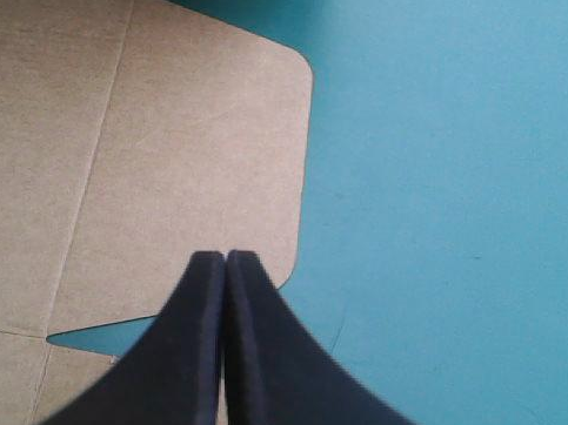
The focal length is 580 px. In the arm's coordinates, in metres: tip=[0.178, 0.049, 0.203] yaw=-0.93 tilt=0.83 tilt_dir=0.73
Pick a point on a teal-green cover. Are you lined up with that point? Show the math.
Teal-green cover: at (455, 144)
Where the gripper would land if lowered straight down: (247, 358)
Error right in the picture ~ 0.095 m
Error up in the picture ~ 0.092 m
Picture right, in the arm's axes = (cos(yaw), sin(yaw)) = (cos(-0.93), sin(-0.93)) = (0.598, -0.802)
Picture up, in the arm's axes = (-sin(yaw), cos(yaw)) = (0.802, 0.598)
Move = error right * picture right + error up * picture up = 0.095 * (0.598, -0.802) + 0.092 * (0.802, 0.598) = (0.131, -0.021) m
New position = tip + move = (0.178, 0.049) + (0.131, -0.021) = (0.309, 0.028) m
Distance to move = sqrt(0.131**2 + (-0.021)**2) = 0.133 m
Lined up (within 0.02 m)? 0.133 >= 0.02, so no
